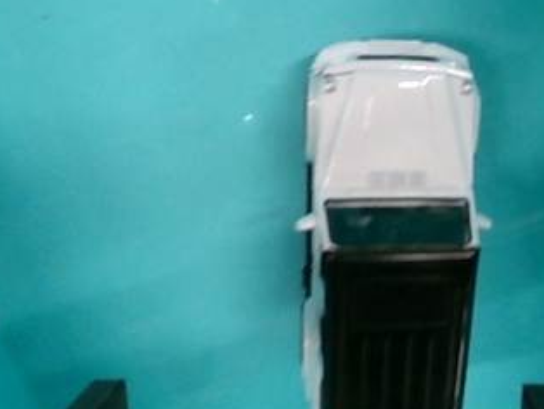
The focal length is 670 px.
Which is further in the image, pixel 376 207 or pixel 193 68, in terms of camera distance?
pixel 193 68

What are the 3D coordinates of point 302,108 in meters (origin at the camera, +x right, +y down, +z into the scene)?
(0.010, -0.031, 0.218)

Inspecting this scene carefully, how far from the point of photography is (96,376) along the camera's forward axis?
10.11 inches

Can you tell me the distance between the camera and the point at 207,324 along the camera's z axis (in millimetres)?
249

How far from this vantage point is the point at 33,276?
0.791 ft

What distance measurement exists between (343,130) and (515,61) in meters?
0.07

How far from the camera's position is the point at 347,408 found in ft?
0.64

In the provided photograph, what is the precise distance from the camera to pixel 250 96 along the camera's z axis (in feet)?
0.71

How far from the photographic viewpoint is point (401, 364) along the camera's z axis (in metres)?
0.19

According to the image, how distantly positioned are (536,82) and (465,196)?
0.193 feet

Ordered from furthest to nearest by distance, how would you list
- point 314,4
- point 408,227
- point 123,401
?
1. point 314,4
2. point 408,227
3. point 123,401

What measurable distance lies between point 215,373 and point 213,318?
2.4 centimetres

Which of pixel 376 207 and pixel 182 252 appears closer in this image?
pixel 376 207

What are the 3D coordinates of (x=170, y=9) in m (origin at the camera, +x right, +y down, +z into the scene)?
(-0.030, -0.059, 0.206)

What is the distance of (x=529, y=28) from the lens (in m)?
0.21

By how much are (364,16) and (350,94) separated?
0.04 metres

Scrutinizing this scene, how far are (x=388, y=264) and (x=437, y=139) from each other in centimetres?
3.9

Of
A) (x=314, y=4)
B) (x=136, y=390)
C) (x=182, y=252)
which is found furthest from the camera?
(x=136, y=390)

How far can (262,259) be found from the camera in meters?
0.24

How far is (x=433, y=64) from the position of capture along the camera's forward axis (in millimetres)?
186

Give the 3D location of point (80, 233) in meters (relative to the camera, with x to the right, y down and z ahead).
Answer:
(-0.062, 0.009, 0.235)

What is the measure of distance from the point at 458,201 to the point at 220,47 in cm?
8.7

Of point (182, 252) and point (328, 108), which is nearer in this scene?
point (328, 108)
